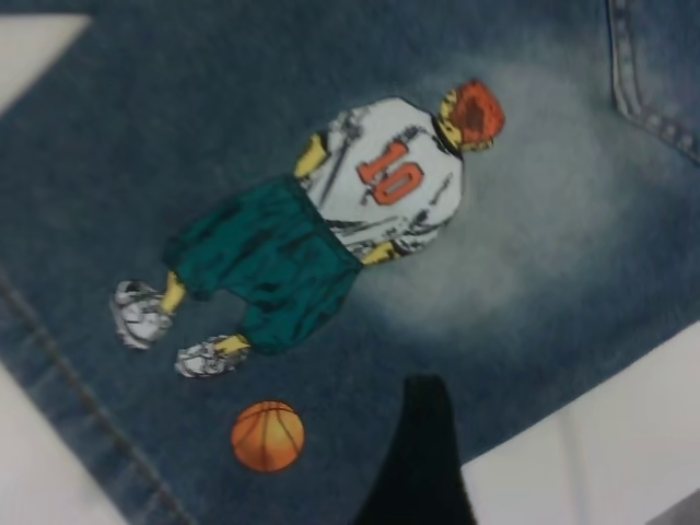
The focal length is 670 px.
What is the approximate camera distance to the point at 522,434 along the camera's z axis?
0.860ft

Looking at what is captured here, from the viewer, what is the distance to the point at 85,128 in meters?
0.25

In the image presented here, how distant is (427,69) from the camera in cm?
25.3

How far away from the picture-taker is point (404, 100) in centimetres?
25.3

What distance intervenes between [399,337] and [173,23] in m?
0.14

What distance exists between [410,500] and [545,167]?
195 mm

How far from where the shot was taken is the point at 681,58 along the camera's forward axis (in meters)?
0.26

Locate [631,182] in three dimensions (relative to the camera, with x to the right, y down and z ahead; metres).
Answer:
(0.104, -0.033, 0.258)

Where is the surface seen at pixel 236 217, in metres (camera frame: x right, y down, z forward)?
(-0.045, -0.020, 0.249)

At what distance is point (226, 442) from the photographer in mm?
251

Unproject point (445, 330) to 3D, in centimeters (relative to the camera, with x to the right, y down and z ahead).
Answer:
(3.3, 2.3, 25.6)

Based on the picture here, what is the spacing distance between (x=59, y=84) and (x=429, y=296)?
0.16m

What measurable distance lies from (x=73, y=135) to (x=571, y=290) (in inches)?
7.67

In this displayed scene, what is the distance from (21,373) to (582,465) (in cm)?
21.5

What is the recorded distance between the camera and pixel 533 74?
256mm

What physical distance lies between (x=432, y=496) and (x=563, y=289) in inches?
7.35

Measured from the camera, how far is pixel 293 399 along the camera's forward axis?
25.2 cm

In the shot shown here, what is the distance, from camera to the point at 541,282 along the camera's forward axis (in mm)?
258
